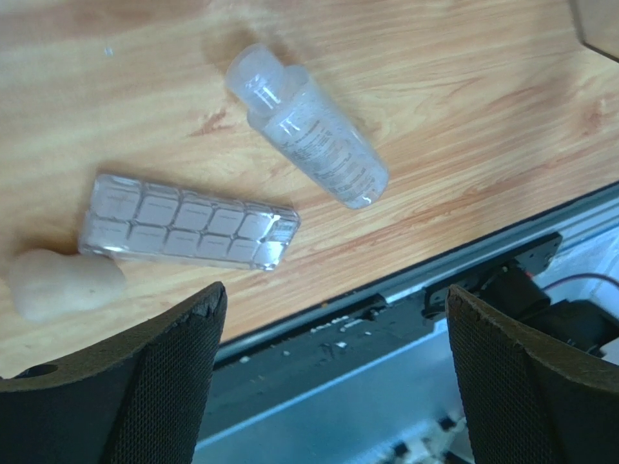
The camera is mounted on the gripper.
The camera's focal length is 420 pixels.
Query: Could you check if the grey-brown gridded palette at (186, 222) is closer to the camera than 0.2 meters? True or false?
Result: False.
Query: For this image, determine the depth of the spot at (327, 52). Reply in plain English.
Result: 0.236 meters or so.
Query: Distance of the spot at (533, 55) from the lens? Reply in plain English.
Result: Approximately 0.297 meters.
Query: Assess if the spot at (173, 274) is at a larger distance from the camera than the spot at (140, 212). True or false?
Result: True.
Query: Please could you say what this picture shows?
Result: It shows a robot gripper's view of a wood-grain surface holding a clear bottle, a gridded case and a pale rounded object.
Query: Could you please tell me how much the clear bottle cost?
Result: Can't tell from the photo.
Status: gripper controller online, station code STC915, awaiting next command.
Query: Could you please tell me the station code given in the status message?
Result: The station code is STC915.
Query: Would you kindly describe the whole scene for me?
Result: A clear bottle and a clear-topped case divided into a grid lie on a light wood-grain surface, with a pale rounded object near the left edge. Two dark, ridged gripper fingers reach in from the bottom corners. Beyond the edge of the surface there is a dark strip and a bluish area, with some dark equipment and a reddish cable on the right.
